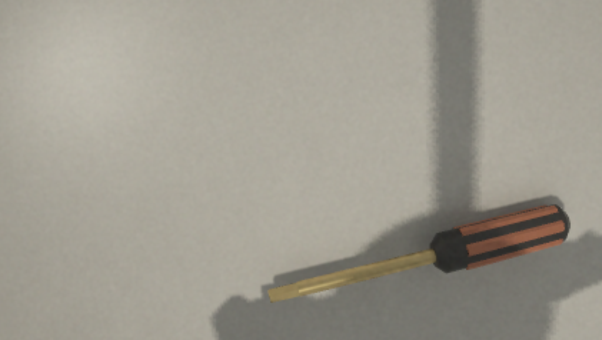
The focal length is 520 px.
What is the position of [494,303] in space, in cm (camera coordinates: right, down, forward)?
(7.7, 5.3, 19.3)

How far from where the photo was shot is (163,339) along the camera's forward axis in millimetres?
179

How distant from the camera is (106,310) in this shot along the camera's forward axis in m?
0.172

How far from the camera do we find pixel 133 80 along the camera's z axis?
0.486 ft

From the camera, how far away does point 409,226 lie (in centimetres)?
17.6

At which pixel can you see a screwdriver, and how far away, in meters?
[455, 249], 0.165 meters

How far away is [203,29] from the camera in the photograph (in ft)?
0.478

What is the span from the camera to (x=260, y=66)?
0.497 feet

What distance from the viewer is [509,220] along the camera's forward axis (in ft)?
0.553

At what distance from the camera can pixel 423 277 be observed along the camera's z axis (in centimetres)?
18.4

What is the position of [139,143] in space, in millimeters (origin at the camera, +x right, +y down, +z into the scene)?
(-50, -9, 155)
